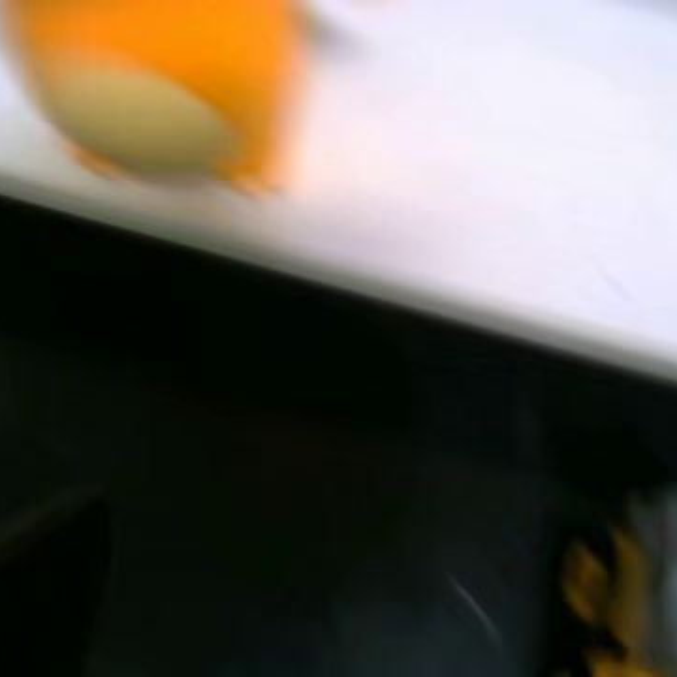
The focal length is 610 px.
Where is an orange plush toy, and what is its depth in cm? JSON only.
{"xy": [162, 74], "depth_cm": 12.0}
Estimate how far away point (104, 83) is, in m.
0.12
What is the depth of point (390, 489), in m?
0.23
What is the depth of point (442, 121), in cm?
18.0
